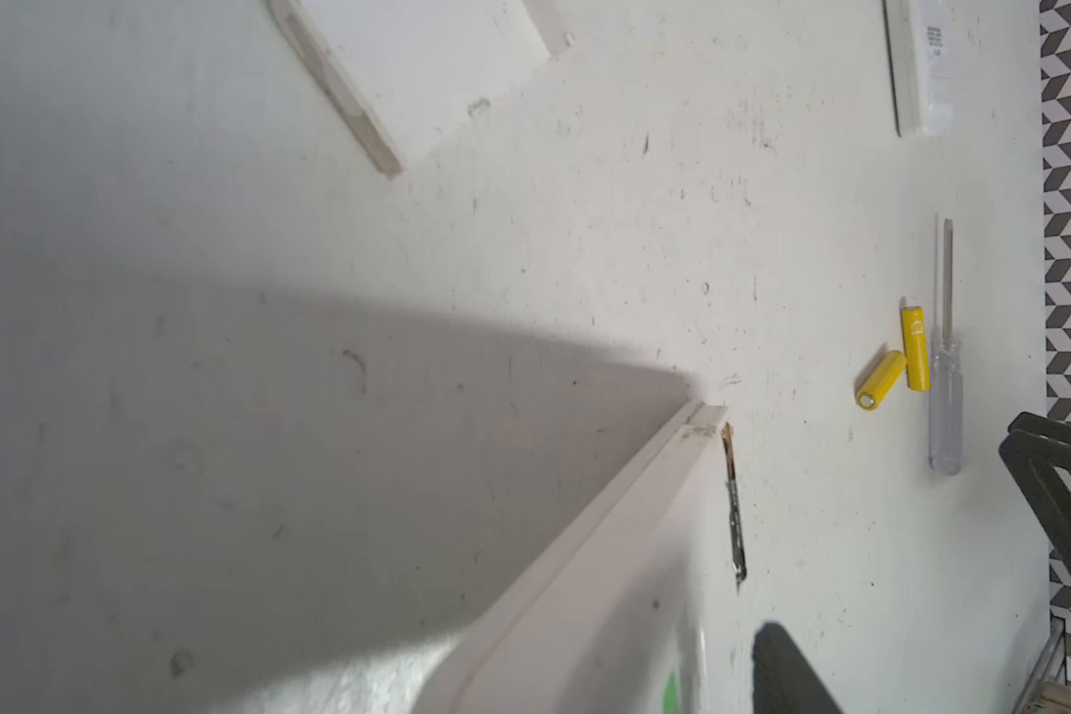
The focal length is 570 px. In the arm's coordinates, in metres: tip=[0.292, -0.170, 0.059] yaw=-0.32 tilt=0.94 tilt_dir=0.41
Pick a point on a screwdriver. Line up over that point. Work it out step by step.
Screwdriver: pixel (956, 432)
Where the gripper would land: (471, 592)
Error right in the picture ≈ 0.336 m
Error up in the picture ≈ 0.016 m
Picture right, in the arm's axes = (cos(yaw), sin(yaw)) = (cos(-0.32), sin(-0.32)) = (0.949, -0.315)
Picture up, in the arm's axes = (-sin(yaw), cos(yaw)) = (0.315, 0.949)
Move = error right × picture right + error up × picture up = 0.336 × (0.949, -0.315) + 0.016 × (0.315, 0.949) = (0.324, -0.091) m
New position = tip + move = (0.292, -0.170) + (0.324, -0.091) = (0.616, -0.261) m
Distance to move = √(0.324² + (-0.091)²) = 0.337 m
Lined up before moving (within 0.02 m)? 0.337 ≥ 0.02, so no
